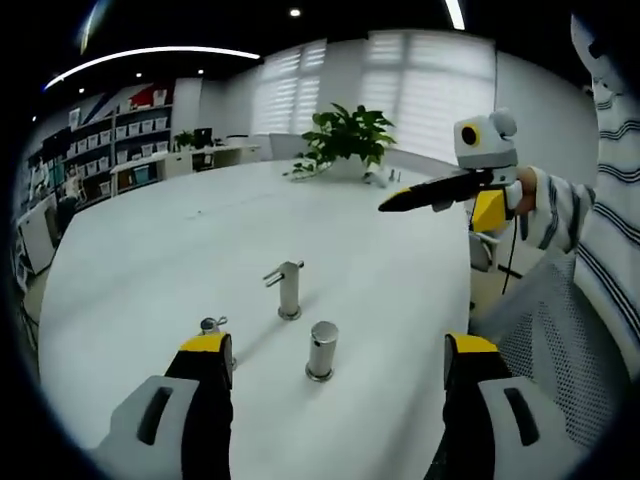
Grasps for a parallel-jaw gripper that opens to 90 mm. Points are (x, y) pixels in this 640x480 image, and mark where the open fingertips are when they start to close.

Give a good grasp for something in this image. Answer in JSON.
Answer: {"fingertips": [[269, 288], [305, 298]]}

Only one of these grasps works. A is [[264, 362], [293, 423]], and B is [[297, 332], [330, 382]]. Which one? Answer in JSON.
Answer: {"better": "B", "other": "misses"}

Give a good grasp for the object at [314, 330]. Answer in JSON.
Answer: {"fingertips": [[295, 349], [346, 357]]}

